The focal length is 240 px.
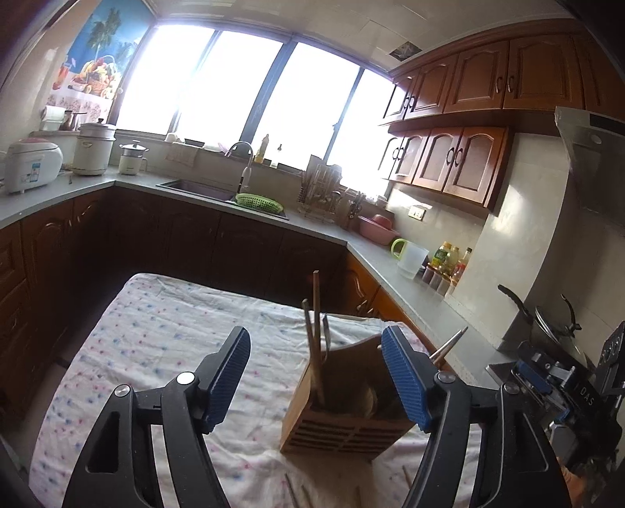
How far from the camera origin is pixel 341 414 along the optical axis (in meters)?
0.21

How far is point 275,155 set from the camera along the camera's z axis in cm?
157.3

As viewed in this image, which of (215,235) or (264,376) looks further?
(215,235)

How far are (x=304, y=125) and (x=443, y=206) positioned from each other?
1.12 metres

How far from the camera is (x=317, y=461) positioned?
247 millimetres

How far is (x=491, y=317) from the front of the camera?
2.456 ft

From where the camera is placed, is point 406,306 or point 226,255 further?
point 226,255

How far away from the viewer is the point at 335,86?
1.45m

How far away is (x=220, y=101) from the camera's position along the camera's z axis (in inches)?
51.16

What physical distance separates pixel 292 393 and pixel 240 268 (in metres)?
0.97

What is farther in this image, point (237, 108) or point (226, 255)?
point (237, 108)

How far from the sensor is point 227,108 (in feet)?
4.38

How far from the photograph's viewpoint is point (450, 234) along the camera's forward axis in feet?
4.17

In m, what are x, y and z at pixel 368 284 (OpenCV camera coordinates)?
(0.233, 0.080, 1.064)

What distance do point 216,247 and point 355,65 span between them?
1.72m

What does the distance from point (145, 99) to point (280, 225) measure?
148.9 centimetres

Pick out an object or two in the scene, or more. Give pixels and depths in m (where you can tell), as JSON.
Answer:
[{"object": "sink", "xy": [203, 188], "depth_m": 1.322}, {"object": "plastic jug", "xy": [410, 260], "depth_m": 1.157}, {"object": "cloth-covered table", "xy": [156, 336], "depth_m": 0.339}, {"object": "green basket", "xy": [258, 202], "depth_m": 1.228}, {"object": "wooden utensil holder", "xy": [344, 422], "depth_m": 0.216}, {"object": "pan", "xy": [547, 324]}]

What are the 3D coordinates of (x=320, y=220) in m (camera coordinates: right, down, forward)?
(0.033, -0.321, 1.644)
